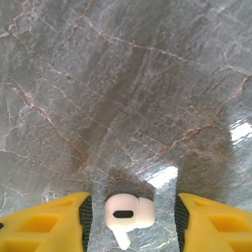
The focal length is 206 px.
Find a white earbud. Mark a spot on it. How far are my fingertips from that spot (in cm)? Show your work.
Where the fingertips would meet: at (133, 201), depth ≈ 9.3 cm
White earbud: at (127, 211), depth ≈ 8.2 cm
Forward = object depth - fingertip depth = 8.2 - 9.3 = -1.1 cm
Right of the fingertips ≈ -0.3 cm
Down from the fingertips ≈ 0.0 cm
Straight-line distance = √(forward² + right² + down²) = √((-1.1)² + (-0.3)² + 0.0²) = 1.1 cm
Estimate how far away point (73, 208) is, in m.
0.073
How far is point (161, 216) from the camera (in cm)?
9.7
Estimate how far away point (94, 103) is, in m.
0.077
